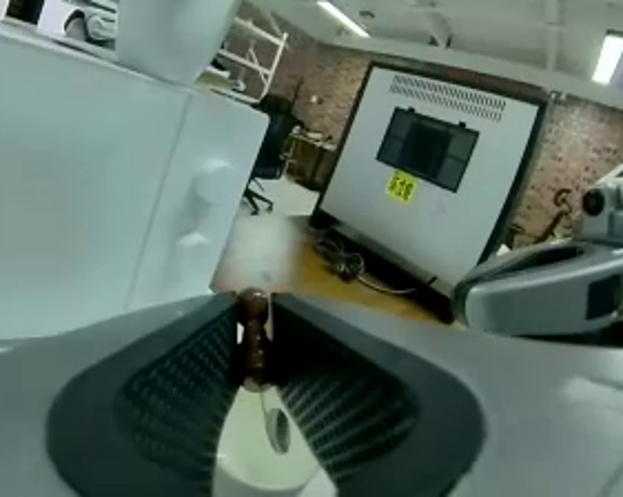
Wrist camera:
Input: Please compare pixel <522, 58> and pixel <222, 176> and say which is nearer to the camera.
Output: Pixel <222, 176>.
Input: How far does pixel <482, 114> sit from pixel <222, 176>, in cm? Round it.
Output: Approximately 59 centimeters.
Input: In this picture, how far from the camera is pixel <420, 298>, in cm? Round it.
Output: Approximately 79 centimeters.
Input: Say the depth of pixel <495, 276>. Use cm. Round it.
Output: Approximately 18 centimeters.
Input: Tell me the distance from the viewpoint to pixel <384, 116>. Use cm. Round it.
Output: Approximately 76 centimeters.
